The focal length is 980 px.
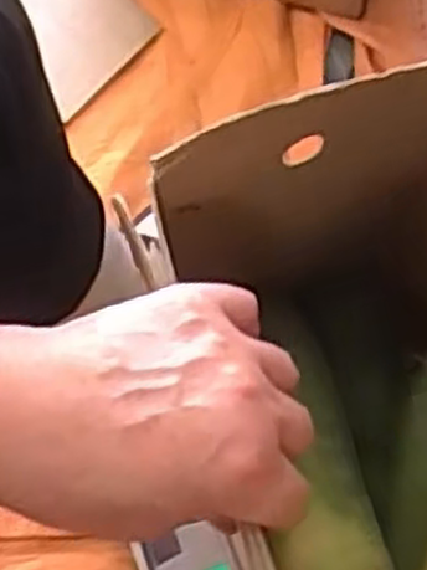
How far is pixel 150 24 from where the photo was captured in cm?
83.6

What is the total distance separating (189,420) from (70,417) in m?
0.036

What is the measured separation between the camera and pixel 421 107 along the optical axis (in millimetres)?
419

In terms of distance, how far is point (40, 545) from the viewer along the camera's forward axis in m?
0.676

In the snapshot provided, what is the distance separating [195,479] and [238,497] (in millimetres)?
17

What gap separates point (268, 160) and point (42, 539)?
14.34 inches

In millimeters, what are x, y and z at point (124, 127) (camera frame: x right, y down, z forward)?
(-74, -132, 818)

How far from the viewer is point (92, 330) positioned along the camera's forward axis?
1.077ft

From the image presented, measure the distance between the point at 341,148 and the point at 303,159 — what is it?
0.020 m

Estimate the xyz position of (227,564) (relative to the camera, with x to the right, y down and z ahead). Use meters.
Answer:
(0.010, 0.168, 0.615)

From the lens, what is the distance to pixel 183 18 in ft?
2.785

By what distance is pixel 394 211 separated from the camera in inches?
20.27

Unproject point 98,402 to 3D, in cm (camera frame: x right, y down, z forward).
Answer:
(-3.5, 3.5, 30.8)

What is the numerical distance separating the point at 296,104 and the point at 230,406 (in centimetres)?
13.5

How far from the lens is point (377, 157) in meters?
0.458

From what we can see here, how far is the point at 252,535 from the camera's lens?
32.7cm

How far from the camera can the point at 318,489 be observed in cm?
46.7
